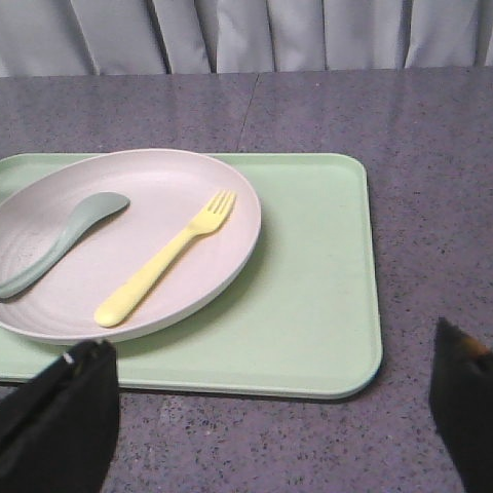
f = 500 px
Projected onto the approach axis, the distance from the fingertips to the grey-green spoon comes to 12.5 inches.
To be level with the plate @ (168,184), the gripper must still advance 14.1 inches.
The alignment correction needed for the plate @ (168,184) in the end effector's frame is 3.6 inches left and 2.0 inches down.
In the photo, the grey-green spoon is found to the left of the gripper.
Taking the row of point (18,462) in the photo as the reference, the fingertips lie above it.
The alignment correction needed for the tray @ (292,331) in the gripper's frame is 0.7 inches right and 4.3 inches down.
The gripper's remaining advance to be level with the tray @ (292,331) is 7.8 inches.
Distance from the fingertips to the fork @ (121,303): 10.4 inches.
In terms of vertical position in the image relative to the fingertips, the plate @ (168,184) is further up.
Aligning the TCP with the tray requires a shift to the right.
